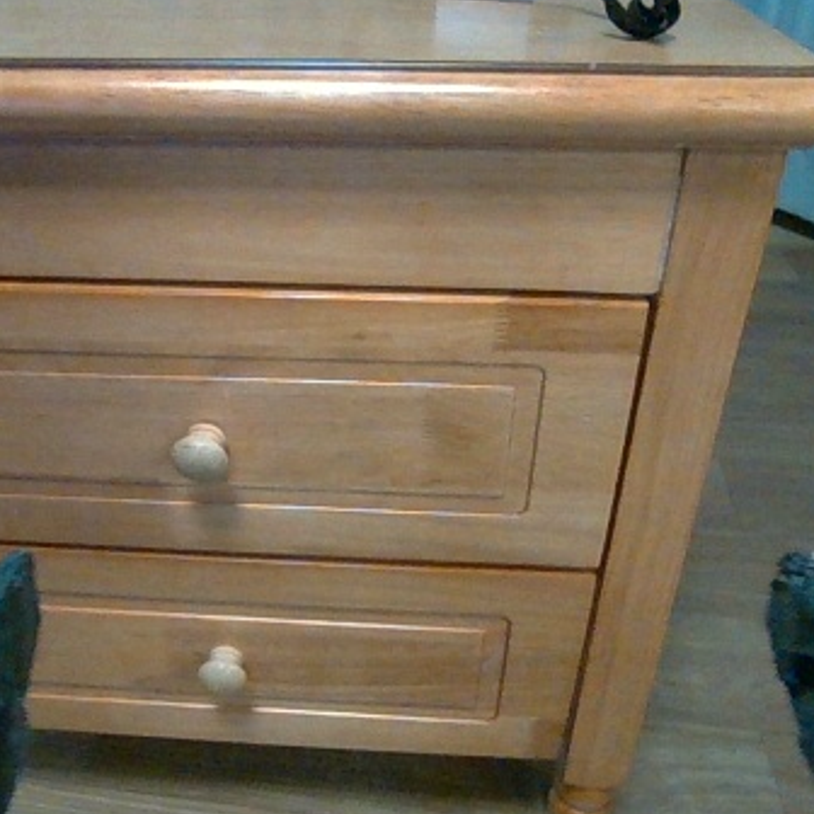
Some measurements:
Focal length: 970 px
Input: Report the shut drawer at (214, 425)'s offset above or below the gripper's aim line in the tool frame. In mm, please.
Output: down 174 mm
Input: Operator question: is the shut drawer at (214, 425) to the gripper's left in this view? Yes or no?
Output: yes
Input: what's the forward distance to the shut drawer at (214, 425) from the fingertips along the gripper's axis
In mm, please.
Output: 288 mm
